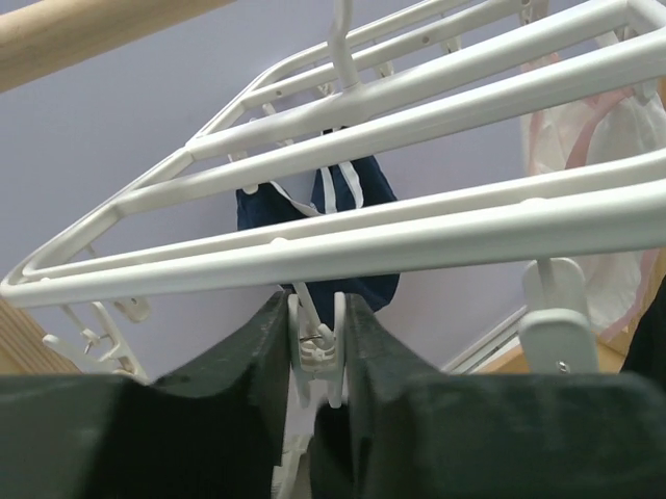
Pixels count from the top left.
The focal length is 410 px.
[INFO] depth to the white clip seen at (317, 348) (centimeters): 13.4
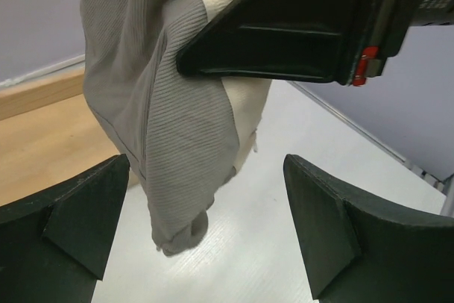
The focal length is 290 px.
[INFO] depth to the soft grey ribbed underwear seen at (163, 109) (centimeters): 14.8
